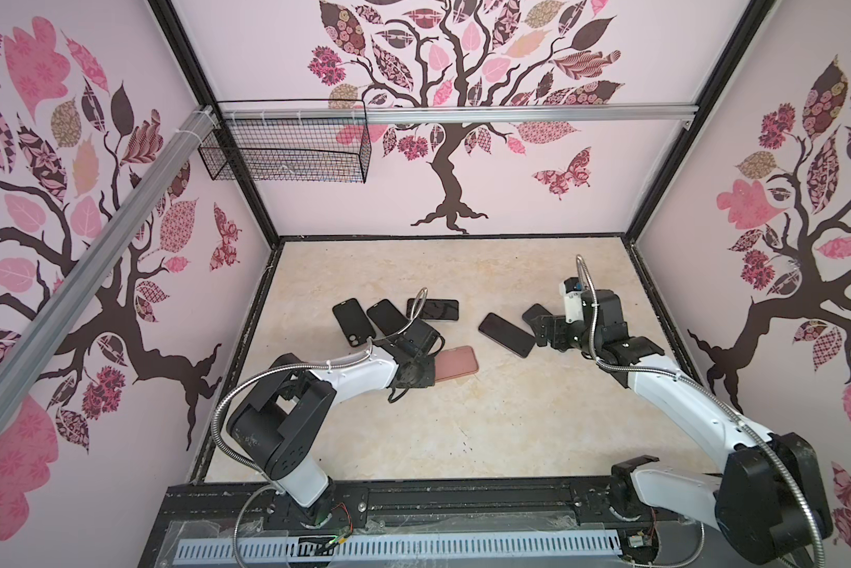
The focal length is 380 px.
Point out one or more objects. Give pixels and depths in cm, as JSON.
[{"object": "purple smartphone black screen", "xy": [509, 334], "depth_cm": 101.7}, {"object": "black phone", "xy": [535, 311], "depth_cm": 105.3}, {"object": "black wire basket", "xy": [261, 140], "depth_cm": 96.8}, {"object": "aluminium rail left diagonal", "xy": [142, 210], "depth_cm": 67.4}, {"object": "black phone case", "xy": [351, 318], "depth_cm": 103.5}, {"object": "black base frame", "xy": [582, 504], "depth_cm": 75.1}]
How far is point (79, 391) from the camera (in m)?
0.590
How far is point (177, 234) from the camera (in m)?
0.817
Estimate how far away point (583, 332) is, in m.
0.725
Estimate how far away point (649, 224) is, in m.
1.205
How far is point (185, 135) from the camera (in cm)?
81.2
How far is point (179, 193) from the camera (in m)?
0.825
